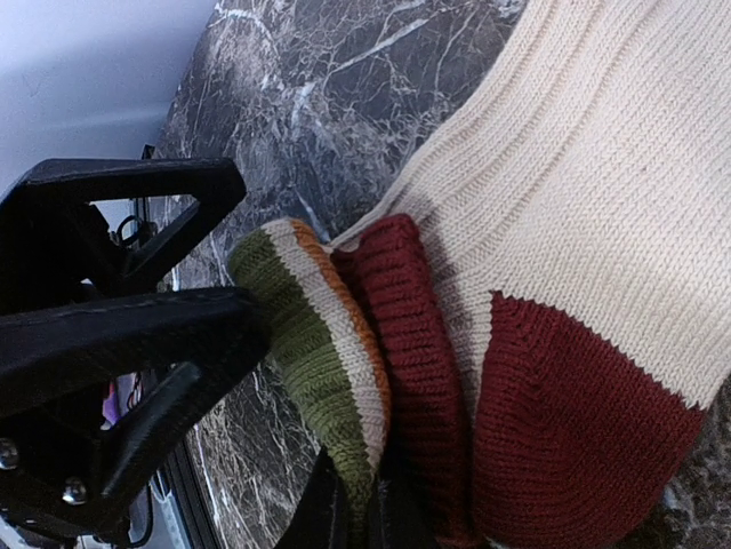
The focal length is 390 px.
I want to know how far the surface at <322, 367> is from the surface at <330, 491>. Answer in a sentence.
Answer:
I get 2.6 cm.
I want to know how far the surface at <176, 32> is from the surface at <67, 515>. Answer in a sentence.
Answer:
I get 38.4 cm.
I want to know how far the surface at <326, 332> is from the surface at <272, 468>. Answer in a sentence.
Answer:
I get 9.6 cm.
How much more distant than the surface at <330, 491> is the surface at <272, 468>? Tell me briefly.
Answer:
7.6 cm farther.
